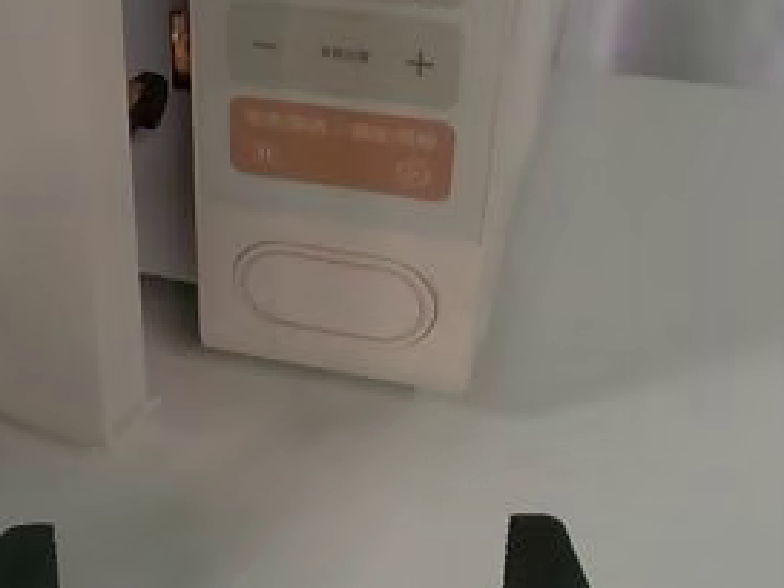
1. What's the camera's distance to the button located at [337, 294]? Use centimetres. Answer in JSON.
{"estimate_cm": 31.5}
